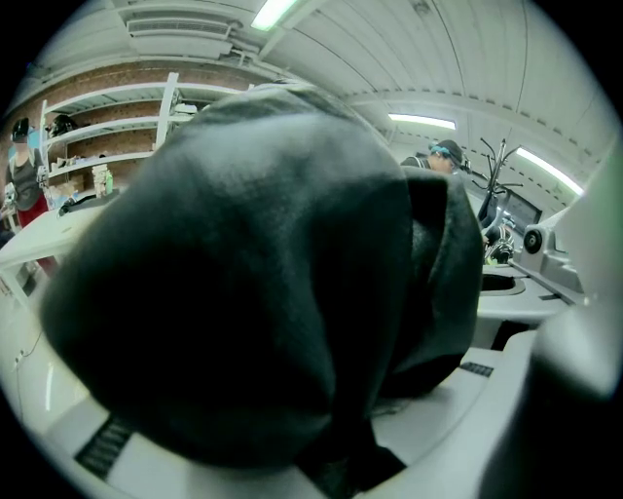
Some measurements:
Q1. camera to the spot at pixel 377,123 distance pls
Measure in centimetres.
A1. ~320.5 centimetres

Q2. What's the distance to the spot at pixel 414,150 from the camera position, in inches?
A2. ~126.1 inches

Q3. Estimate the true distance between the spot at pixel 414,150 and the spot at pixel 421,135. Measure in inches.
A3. ~19.0 inches

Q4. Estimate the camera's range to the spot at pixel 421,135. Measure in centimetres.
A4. ~286.2 centimetres

